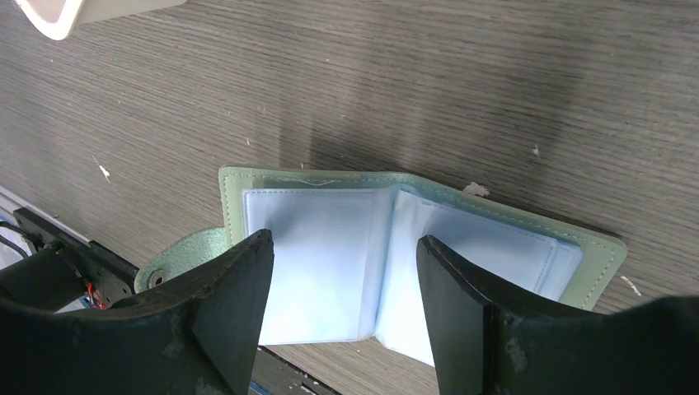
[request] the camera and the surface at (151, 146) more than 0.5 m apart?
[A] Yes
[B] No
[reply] B
